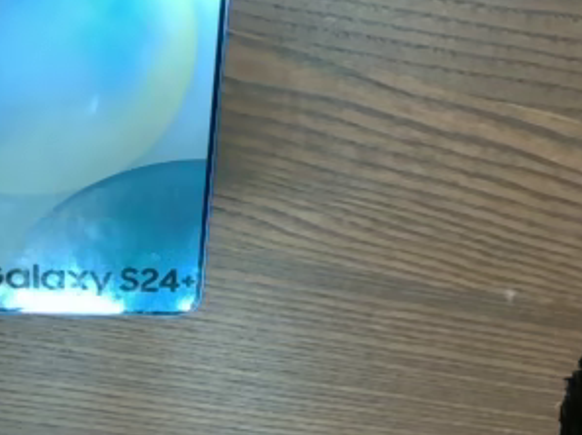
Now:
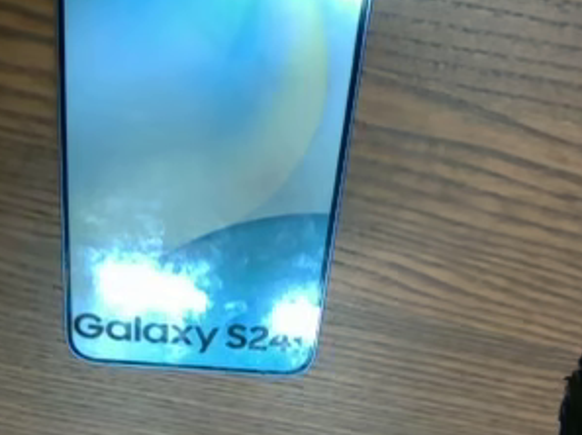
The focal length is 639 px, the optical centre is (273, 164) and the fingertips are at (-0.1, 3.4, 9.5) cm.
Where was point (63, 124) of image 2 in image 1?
out of view
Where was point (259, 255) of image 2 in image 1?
[145, 200]
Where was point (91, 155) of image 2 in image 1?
out of view
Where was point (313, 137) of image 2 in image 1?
[186, 92]
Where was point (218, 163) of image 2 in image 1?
[102, 116]
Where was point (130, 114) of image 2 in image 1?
[21, 72]
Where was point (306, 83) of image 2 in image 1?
[178, 44]
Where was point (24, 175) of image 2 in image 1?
out of view
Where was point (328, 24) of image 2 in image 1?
out of view
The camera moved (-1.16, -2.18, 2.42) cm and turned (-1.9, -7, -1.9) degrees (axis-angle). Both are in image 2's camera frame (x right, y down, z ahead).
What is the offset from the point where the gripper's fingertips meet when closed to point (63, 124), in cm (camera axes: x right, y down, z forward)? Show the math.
Match in image 1: out of view, so can't triangulate
Estimated depth ≈ 16.4 cm
Right of the camera = (x − centre x) × depth ÷ focal length = (63 − 273) × 16.4 ÷ 639 = -5.4 cm
Down from the camera = (y − centre y) × depth ÷ focal length = (124 − 164) × 16.4 ÷ 639 = -1.0 cm
From the fingertips = (right, down, depth) − fingertips = (-5.4, -1.0, 16.4) − (-0.1, 3.4, 9.5) = (-5.3, -4.4, 6.9) cm
Between the fingers? no
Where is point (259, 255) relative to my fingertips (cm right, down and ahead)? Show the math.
Match in image 1: (145, 200)
Lens distortion: small
Corrected for the turn = (145, 200) rotated by (1.9, 7, 1.9) degrees = (224, 175)
Shift in y = 175 − 255 = -80 px
Pixels from centre = 175 − 164 = 11 px
Depth = (focal length × move down − pixels from centre × move ahead) ÷ shift = (639 × (-2.18) − 11 × 2.42) ÷ (-80) = (-1393.02 − 26.62) ÷ (-80) = -1419.64 ÷ (-80) = 17.7 cm
Right of the camera = (x − centre x) × depth ÷ focal length = (259 − 273) × 17.7 ÷ 639 = -0.4 cm
Down from the camera = (y − centre y) × depth ÷ focal length = (255 − 164) × 17.7 ÷ 639 = 2.5 cm
From the fingertips = (right, down, depth) − fingertips = (-0.4, 2.5, 17.7) − (-0.1, 3.4, 9.5) = (-0.3, -0.9, 8.2) cm
Between the fingers? no
